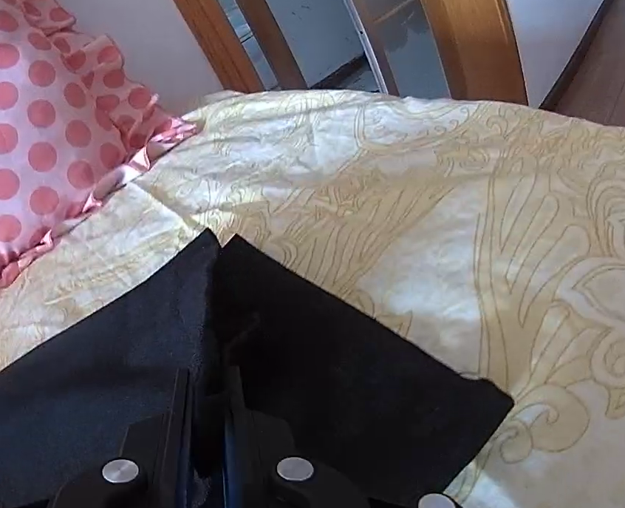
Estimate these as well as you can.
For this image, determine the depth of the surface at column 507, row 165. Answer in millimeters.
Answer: 227 millimeters.
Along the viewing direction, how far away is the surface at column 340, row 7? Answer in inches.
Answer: 96.7 inches.
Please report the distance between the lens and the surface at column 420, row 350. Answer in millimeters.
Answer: 162 millimeters.
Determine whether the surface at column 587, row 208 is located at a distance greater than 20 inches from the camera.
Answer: No.
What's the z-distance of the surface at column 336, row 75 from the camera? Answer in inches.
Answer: 102.5 inches.
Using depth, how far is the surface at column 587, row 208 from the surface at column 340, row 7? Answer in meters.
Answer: 2.695 meters.
